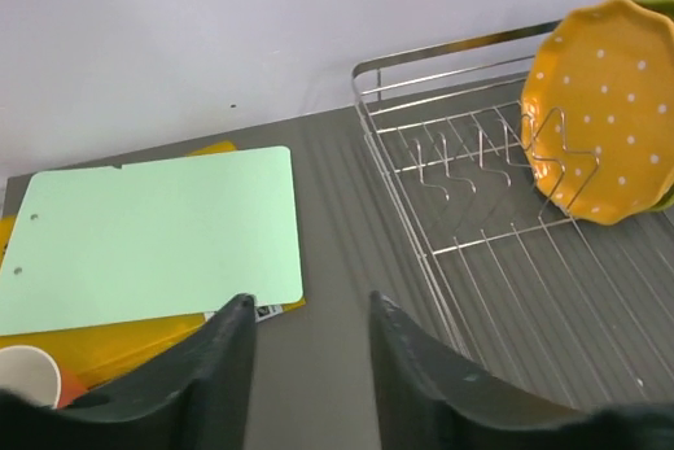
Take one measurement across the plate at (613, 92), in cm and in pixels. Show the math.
Physical size ≈ 18.5 cm
Edges: (564, 209), (657, 15)
Size in the image = sqrt((657 - 564)^2 + (209 - 15)^2) = 215 px
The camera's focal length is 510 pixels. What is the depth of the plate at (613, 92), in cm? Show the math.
Distance = focal length * physical size / size in the image = 510 * 18.5 / 215 = 43.9 cm
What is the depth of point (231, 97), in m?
0.596
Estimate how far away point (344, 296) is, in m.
0.495
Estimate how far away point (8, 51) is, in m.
0.490
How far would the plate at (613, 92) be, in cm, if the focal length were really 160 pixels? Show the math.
Distance = focal length * physical size / size in the image = 160 * 18.5 / 215 = 13.8 cm
